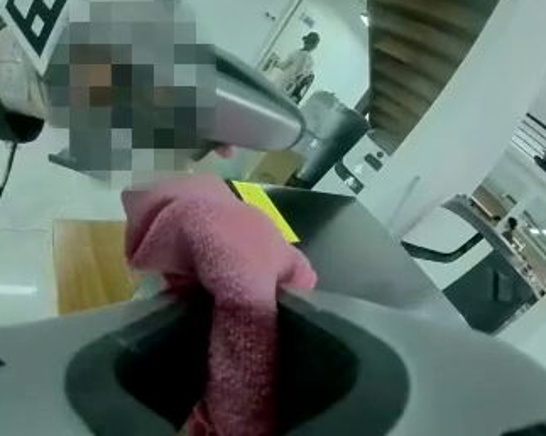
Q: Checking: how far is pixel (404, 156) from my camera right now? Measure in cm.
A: 114.8 cm
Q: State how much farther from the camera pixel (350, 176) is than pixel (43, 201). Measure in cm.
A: 79.7 cm
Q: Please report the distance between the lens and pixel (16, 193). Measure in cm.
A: 112.4 cm
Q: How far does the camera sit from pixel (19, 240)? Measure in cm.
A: 101.2 cm
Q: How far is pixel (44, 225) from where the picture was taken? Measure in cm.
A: 117.4 cm
